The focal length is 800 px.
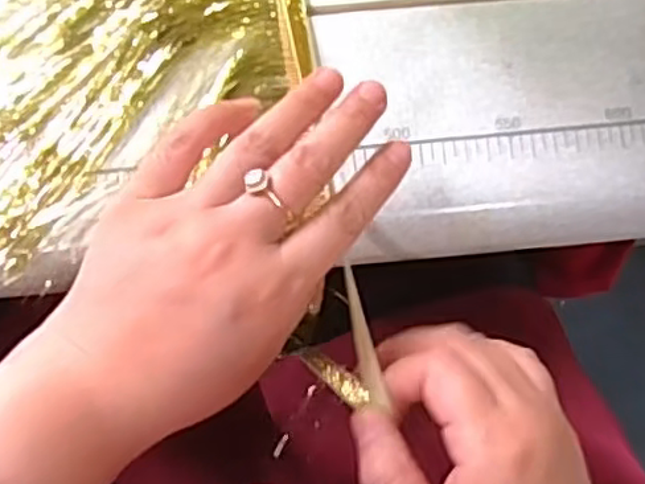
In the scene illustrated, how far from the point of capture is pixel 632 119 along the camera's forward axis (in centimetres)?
36.6

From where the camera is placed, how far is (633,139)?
36.5 cm

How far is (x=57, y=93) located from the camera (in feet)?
1.189

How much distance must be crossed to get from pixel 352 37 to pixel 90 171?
0.134 metres

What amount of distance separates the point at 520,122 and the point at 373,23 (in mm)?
82

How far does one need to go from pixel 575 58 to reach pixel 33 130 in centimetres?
24.9

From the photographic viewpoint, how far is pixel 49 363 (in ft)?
0.932

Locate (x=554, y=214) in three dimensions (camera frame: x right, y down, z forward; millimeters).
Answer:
(105, -13, 365)

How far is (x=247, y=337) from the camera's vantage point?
0.285 meters

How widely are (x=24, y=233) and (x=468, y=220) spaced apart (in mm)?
198

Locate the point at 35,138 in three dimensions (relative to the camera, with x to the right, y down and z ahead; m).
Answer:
(-0.129, -0.047, 0.359)

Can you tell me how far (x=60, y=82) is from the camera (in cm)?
36.3

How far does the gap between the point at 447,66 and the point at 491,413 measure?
0.530 feet

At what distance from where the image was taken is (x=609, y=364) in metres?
1.061

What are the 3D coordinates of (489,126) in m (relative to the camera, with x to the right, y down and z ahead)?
(0.076, -0.053, 0.366)

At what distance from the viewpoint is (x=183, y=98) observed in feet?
1.196

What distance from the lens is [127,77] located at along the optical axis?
0.365 metres

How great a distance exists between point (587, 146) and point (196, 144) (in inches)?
7.12
